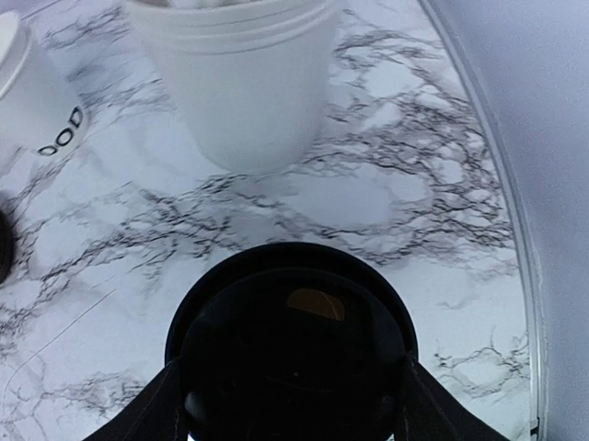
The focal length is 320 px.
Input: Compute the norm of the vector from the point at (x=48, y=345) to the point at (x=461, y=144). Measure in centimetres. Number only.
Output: 40.1
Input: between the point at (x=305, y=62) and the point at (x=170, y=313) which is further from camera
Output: point at (x=170, y=313)
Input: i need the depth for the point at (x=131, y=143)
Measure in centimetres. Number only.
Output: 24.5
